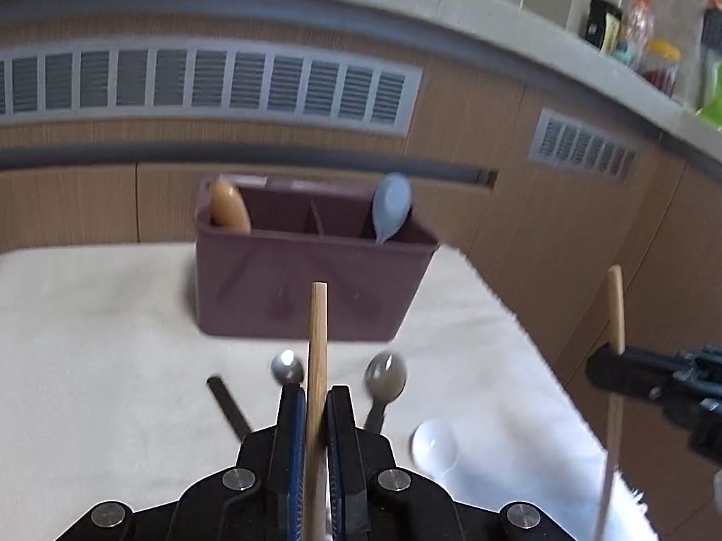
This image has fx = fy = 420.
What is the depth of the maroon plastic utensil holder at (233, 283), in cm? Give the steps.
Physical span ≈ 17.6 cm
Opposite edges: (196, 253), (426, 268)
Span in pixels = √((426 - 196)² + (268 - 253)²) = 230 px
Depth = focal length · physical span / span in pixels = 420 · 17.6 / 230 = 32.1 cm
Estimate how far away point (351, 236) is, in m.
0.380
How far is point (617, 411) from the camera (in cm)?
15.7
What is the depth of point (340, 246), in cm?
29.8
